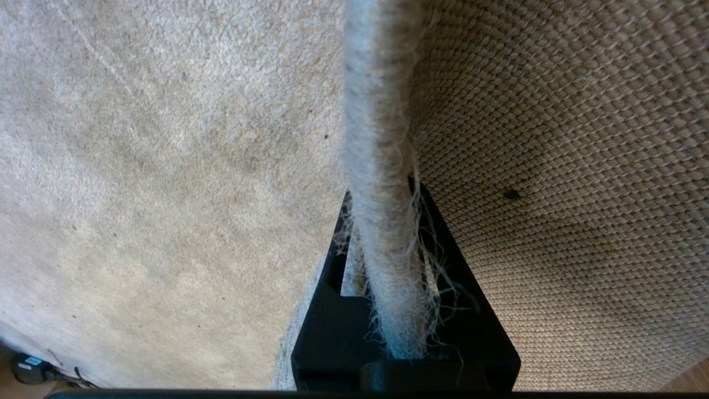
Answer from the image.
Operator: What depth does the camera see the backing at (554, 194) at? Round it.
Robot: 17 cm
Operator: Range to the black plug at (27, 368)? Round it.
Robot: 92 cm
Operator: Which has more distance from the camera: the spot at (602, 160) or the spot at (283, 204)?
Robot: the spot at (283, 204)
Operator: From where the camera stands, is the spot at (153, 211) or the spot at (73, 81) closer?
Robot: the spot at (73, 81)
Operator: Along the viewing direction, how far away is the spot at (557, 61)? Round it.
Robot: 14 cm
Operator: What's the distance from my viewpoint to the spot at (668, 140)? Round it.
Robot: 15 cm
